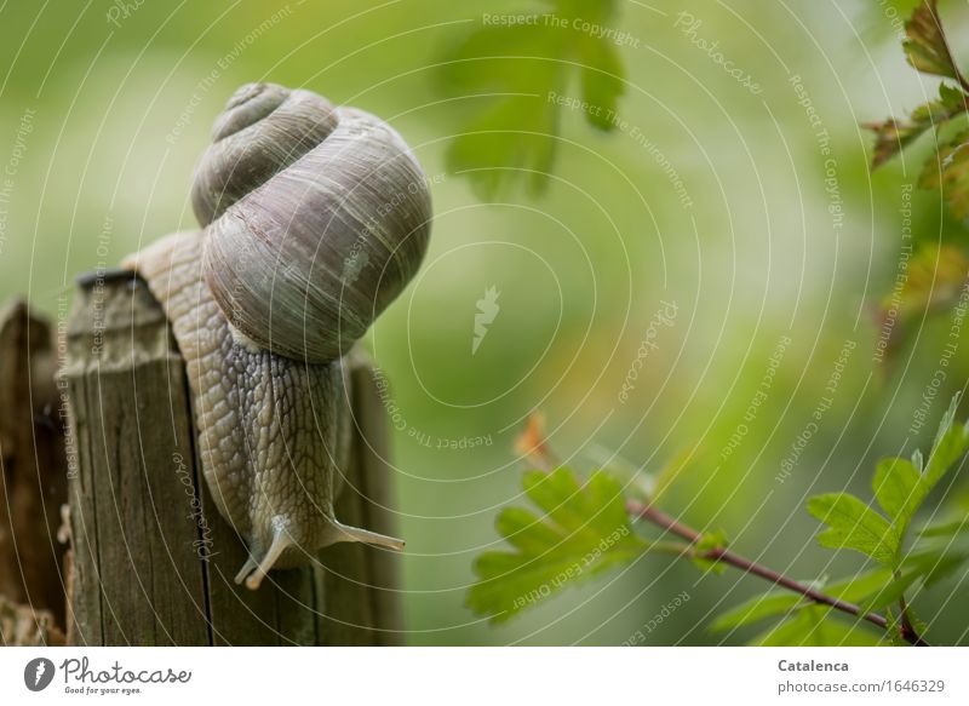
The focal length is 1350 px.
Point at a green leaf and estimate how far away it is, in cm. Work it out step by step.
Location: (554, 541)
Endpoints: (469, 607), (621, 491)
Size in pixels = √((621 - 469)² + (607 - 491)²) = 191 px
Physical size ≈ 3.2 cm
Distance from the camera = focal length × physical size / size in pixels = 1350 × 3.2 / 191 = 22.6 cm
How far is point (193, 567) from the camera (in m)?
0.229
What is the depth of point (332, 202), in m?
0.221
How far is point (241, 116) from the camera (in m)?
0.232
